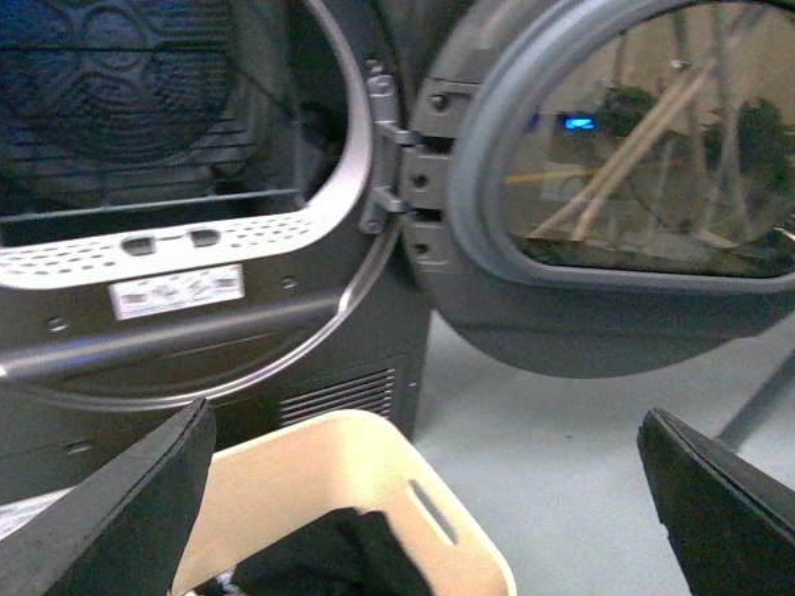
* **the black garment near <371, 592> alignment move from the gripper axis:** left: 10 millimetres, then down: 370 millimetres
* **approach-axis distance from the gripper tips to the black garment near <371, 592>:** 205 millimetres
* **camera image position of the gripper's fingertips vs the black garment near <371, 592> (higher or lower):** higher
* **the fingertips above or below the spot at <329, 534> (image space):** above
